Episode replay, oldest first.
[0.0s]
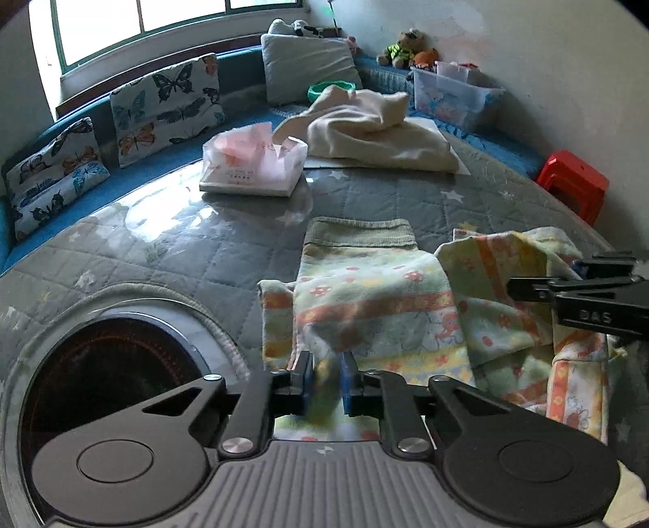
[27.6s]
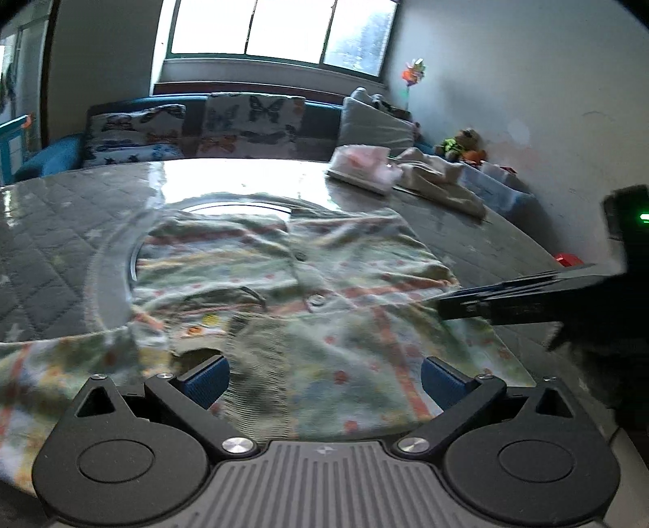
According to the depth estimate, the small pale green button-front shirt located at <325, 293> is 266 mm from the camera.
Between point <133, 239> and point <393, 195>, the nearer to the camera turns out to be point <133, 239>.
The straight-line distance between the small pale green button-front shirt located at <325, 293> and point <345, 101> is 2069 mm.
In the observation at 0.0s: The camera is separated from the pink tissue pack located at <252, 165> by 312 mm.
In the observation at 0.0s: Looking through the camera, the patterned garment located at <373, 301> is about 181 mm away.
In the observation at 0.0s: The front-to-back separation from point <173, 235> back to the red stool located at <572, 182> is 556 mm.
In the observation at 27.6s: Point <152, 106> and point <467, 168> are 1983 mm apart.
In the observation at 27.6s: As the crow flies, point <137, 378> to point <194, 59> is 2711 mm.
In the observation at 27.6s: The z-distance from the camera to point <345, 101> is 1877 mm.
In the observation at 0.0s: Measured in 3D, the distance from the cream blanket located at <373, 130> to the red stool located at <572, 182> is 1038 mm.
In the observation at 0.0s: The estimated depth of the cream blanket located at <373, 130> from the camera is 389 mm.
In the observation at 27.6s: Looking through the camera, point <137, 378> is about 151 mm away.
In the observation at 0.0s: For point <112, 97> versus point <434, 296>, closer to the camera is point <434, 296>.
